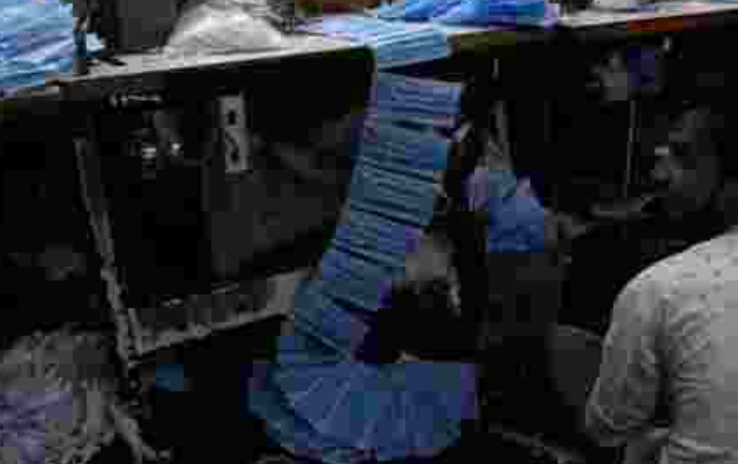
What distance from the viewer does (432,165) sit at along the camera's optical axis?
2.32 metres

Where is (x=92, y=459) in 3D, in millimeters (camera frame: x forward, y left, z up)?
(2476, 911, -744)

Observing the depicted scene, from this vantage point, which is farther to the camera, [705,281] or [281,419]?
[281,419]

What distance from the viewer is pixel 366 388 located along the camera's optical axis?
2.67 metres

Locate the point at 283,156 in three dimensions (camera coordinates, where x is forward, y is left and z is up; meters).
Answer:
(2.65, 0.31, 0.27)

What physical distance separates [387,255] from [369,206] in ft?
0.54

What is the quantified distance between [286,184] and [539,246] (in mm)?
974

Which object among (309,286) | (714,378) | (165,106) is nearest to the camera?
(714,378)

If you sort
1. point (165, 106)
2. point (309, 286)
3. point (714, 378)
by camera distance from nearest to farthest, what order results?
point (714, 378) → point (165, 106) → point (309, 286)

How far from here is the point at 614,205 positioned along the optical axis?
3.66 m

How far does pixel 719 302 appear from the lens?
5.52ft

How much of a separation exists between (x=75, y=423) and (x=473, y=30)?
175 centimetres

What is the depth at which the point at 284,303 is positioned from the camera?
2.61 m

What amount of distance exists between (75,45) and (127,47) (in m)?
0.34

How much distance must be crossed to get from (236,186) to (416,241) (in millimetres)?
647

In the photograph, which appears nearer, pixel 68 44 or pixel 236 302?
pixel 68 44

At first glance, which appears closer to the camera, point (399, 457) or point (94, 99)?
point (94, 99)

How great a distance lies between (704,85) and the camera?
11.5ft

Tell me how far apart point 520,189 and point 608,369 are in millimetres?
1199

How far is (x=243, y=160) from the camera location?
2.33 meters

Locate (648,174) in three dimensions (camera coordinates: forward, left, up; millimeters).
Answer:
(4136, -1473, 316)

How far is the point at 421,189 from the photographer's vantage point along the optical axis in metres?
2.35

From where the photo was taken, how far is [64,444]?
2.30m
